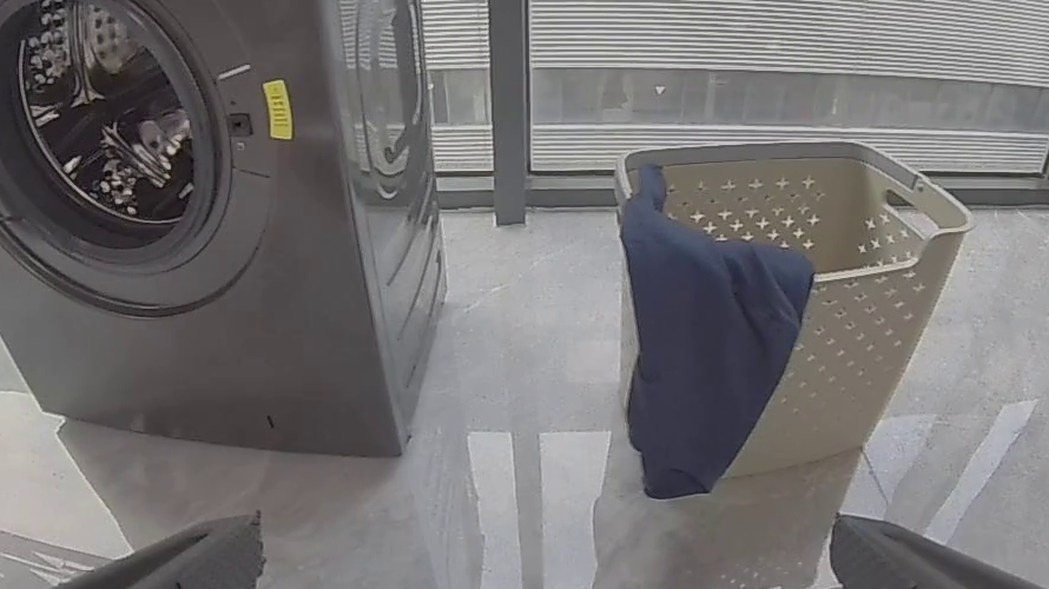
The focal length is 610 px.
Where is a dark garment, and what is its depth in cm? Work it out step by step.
Position in the image: (713, 306)
Endpoints: (637, 333), (799, 328)
Size in the image = sqrt((799 - 637)^2 + (333 - 328)^2) = 162 px
Real size: about 14.4 cm
Depth = focal length * real size / size in the image = 610 * 14.4 / 162 = 54.2 cm
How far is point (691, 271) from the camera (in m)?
0.521
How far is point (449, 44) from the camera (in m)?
1.243
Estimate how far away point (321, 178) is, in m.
0.553
